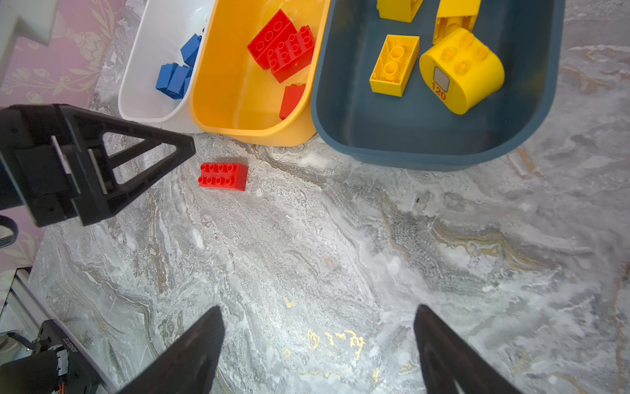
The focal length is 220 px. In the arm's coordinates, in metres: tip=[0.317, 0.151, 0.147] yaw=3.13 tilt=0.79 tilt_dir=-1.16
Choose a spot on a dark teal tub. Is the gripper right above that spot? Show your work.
Dark teal tub: pixel (405, 132)
Spot straight below the gripper: (367, 280)
Offset right in the picture ≈ 0.046 m
Offset up in the picture ≈ 0.134 m
Picture right, in the arm's axes = (cos(yaw), sin(yaw)) = (cos(3.13), sin(3.13)) = (-1.000, 0.012)
Picture up, in the arm's axes = (-sin(yaw), cos(yaw)) = (-0.012, -1.000)
Move = offset right × picture right + offset up × picture up = 0.046 × (-1.000, 0.012) + 0.134 × (-0.012, -1.000) = (-0.048, -0.133) m
New position = tip + move = (0.317, 0.151) + (-0.048, -0.133) = (0.269, 0.018) m
Length of the move = √((-0.048)² + (-0.133)²) = 0.141 m
Lined up (within 0.02 m)? 0.141 ≥ 0.02, so no
